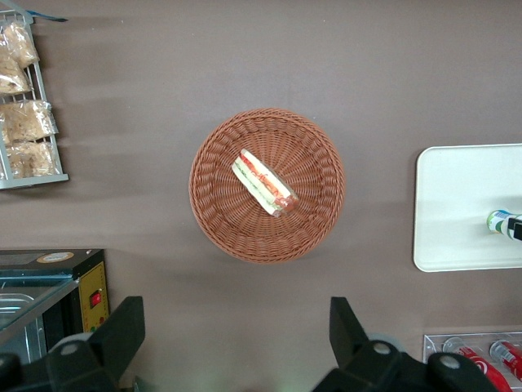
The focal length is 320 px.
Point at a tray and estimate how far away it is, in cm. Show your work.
Pixel: (457, 204)
Opposite edges: (467, 145), (467, 269)
Size in the image = 269 - 145 = 124 px
Real size ≈ 26.1 cm
Distance from the camera = focal length × real size / size in the image = 320 × 26.1 / 124 = 67.4 cm
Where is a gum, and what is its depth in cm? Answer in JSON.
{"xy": [497, 220], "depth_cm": 62.6}
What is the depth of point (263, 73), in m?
0.599
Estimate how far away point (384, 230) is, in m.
0.655
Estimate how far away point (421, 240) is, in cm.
65.7
